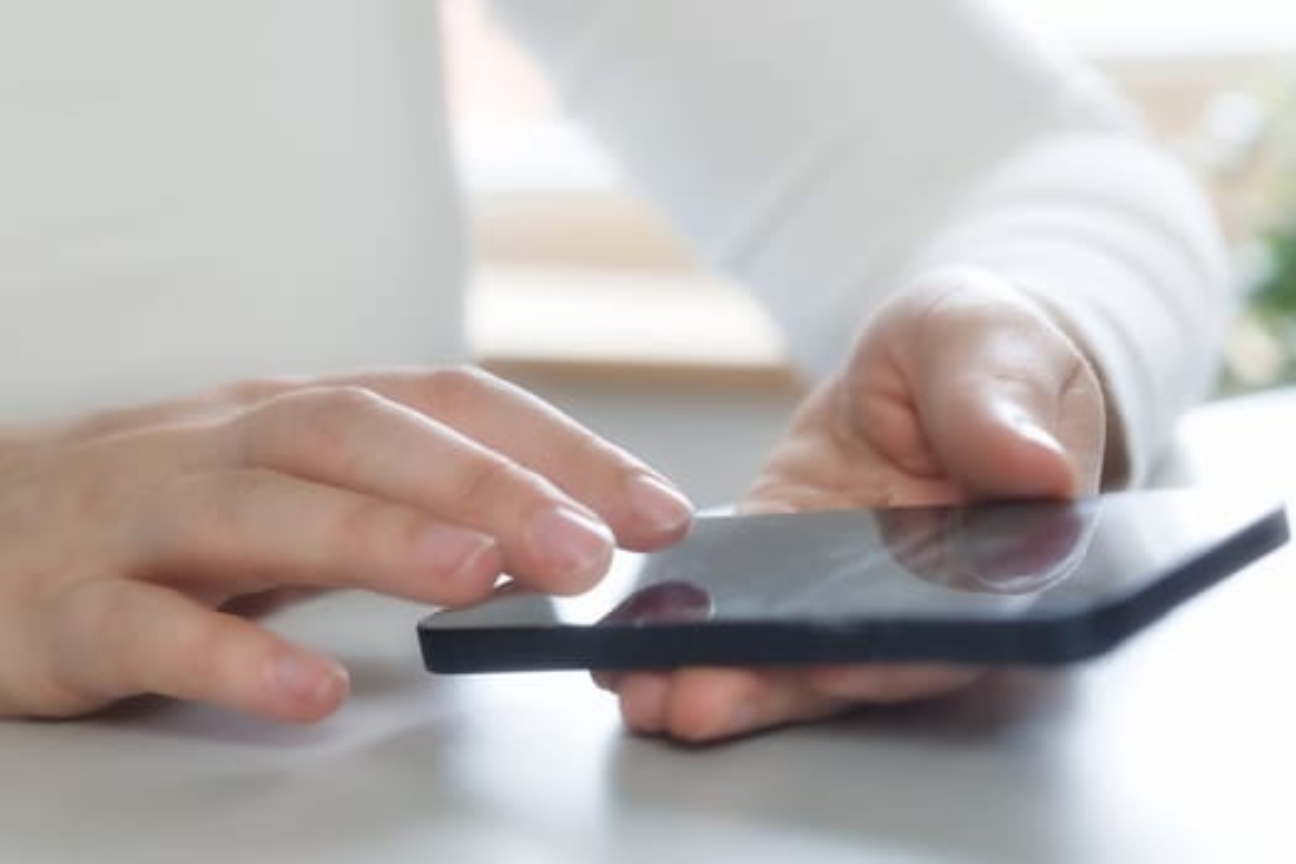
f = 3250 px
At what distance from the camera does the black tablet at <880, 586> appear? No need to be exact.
That's 53 centimetres.

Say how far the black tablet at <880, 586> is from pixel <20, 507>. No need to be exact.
I get 19 centimetres.

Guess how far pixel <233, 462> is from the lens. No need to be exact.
61 centimetres.

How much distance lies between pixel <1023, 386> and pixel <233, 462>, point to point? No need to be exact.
Roughly 15 centimetres in a straight line.

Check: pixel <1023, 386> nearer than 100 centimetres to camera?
Yes.

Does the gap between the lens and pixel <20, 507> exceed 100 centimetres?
No.

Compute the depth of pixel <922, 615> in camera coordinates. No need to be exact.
Looks like 51 centimetres.

